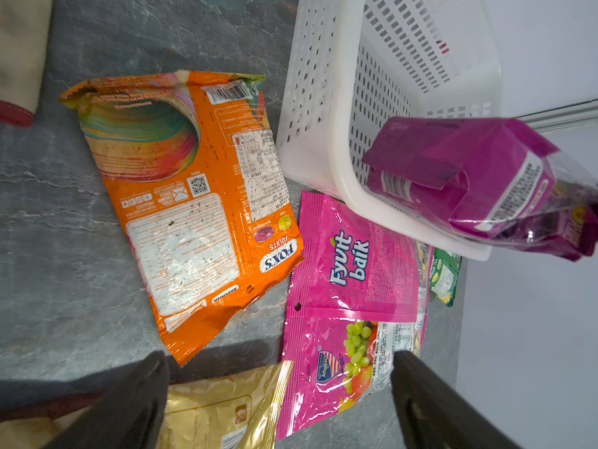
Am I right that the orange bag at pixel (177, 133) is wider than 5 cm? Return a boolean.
True
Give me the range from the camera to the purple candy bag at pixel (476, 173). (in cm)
16.6 cm.
